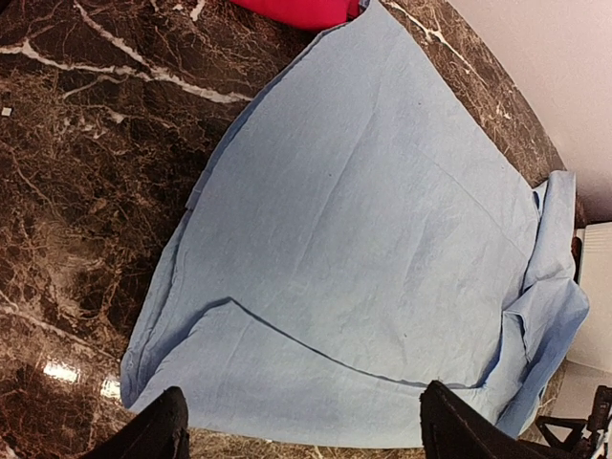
The camera depth at the point at (148, 98) is 181 mm.
In camera coordinates, the point at (435, 289) has a depth of 287 mm.
The picture puts the point at (332, 439) at a depth of 225 mm.
The distance between the camera and the point at (57, 248) comes out to 156 mm.
The range from the camera to the point at (457, 321) is 305 mm.
The camera sees the point at (578, 153) at a depth of 498 mm.
The z-distance from the camera to the point at (552, 383) is 518 mm.
